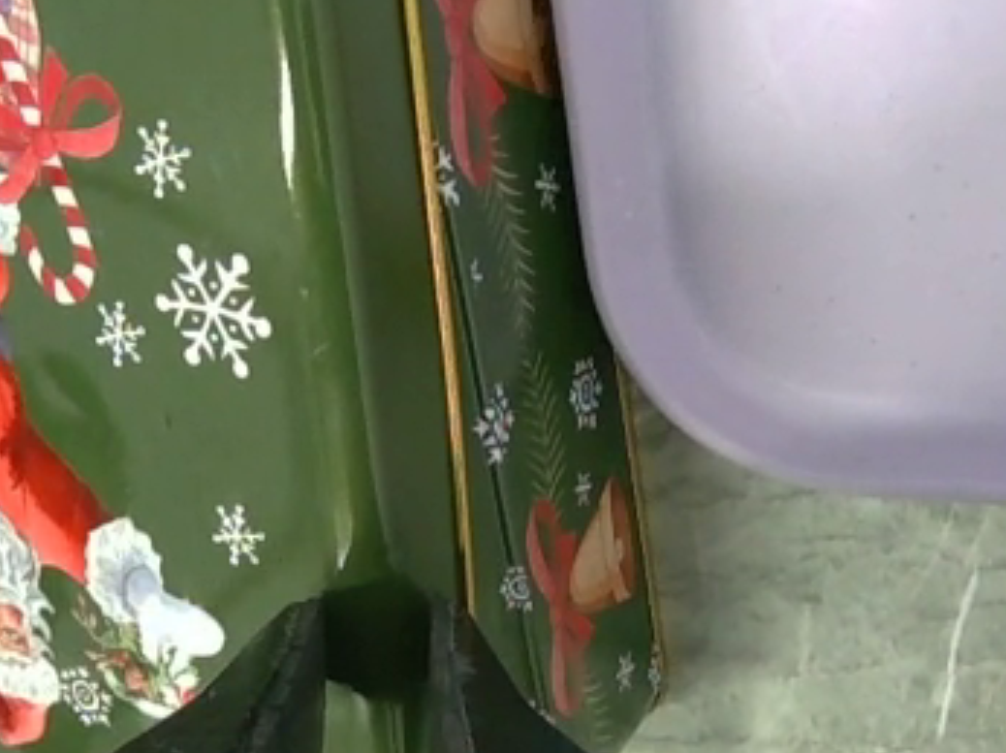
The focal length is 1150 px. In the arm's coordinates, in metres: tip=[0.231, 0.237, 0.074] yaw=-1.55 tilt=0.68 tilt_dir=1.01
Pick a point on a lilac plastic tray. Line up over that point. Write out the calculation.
Lilac plastic tray: pixel (946, 85)
Spot straight below the gripper: (374, 635)
Error right in the image ≈ 0.044 m
Error up in the image ≈ 0.064 m
Image right, in the arm's axes = (cos(yaw), sin(yaw)) = (cos(-1.55), sin(-1.55)) = (0.021, -1.000)
Image up, in the arm's axes = (-sin(yaw), cos(yaw)) = (1.000, 0.021)
Move = error right · image right + error up · image up = 0.044 · (0.021, -1.000) + 0.064 · (1.000, 0.021) = (0.065, -0.043) m
Goal = tip + move = (0.231, 0.237) + (0.065, -0.043) = (0.296, 0.194) m
Distance to move = √(0.065² + (-0.043)²) = 0.078 m
Lined up already (within 0.02 m)? 0.078 ≥ 0.02, so no
